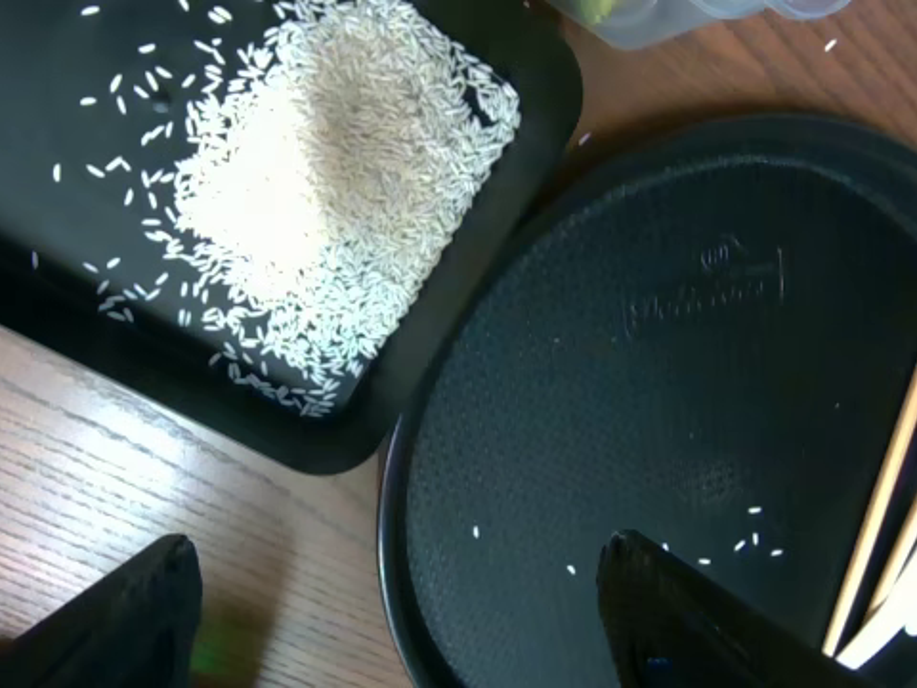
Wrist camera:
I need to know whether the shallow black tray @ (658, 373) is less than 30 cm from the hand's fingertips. Yes.
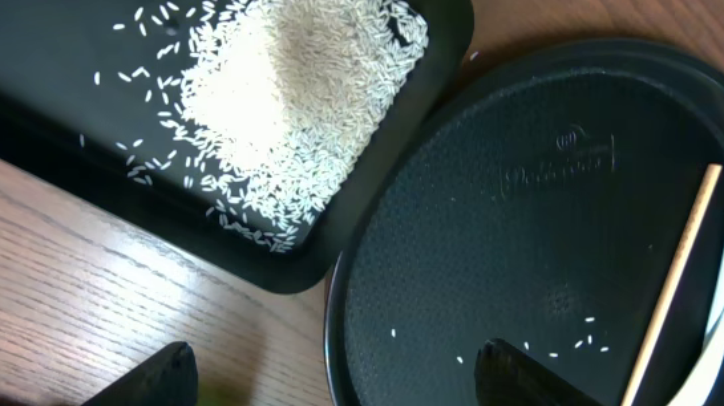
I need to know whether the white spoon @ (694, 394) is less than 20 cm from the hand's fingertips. No.
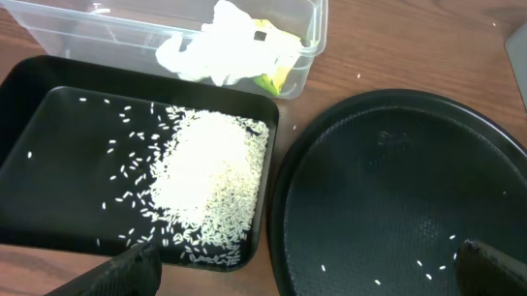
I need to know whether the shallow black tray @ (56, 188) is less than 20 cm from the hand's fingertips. No.
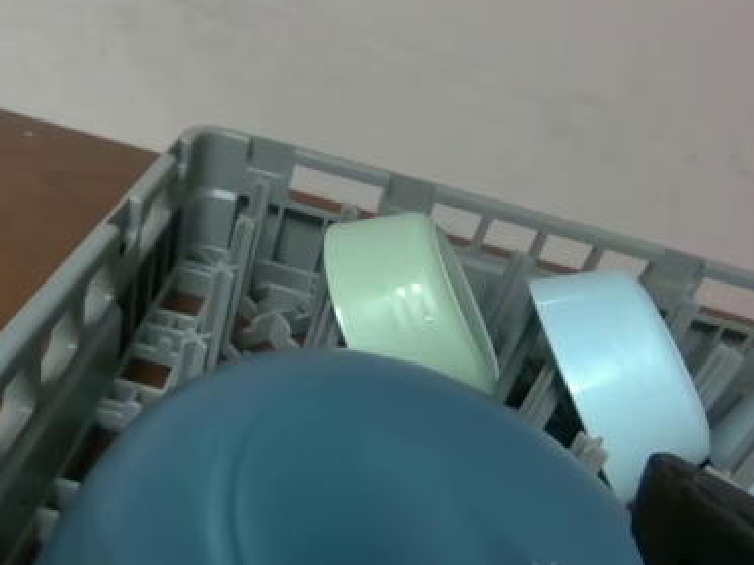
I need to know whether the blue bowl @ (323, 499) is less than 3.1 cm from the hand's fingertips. No.
